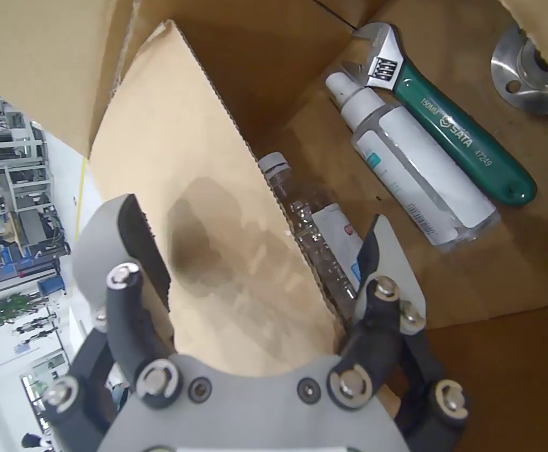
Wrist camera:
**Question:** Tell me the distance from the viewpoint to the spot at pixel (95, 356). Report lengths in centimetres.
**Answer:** I'd say 7.3 centimetres.

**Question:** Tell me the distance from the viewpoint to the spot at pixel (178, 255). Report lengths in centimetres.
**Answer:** I'd say 14.3 centimetres.

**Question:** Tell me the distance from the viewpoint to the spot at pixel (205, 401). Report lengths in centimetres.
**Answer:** I'd say 5.7 centimetres.

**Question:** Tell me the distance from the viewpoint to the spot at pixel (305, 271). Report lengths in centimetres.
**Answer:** I'd say 10.1 centimetres.

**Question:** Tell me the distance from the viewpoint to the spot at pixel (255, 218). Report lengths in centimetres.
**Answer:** I'd say 11.0 centimetres.

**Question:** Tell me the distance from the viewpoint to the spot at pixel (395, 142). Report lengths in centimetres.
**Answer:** I'd say 18.2 centimetres.

